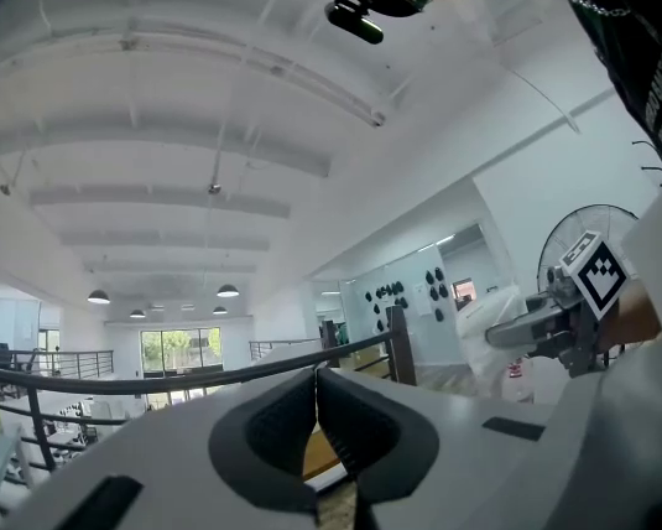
What depth would a depth sensor at the camera report for point 214,250?
4.21 metres

From where this photo was taken, how far away is point 288,367?
1.05 metres

What distance is point 146,268 from the camera at?
3.57 metres

the depth at point 446,155?
1.43 metres

Find the distance between point 446,155 and point 214,250.
4.87 metres

From the camera's point of view, which is nearer: point 460,197 or point 165,369?
point 460,197

From where this photo was taken, how far away is point 228,265?
5.17 metres

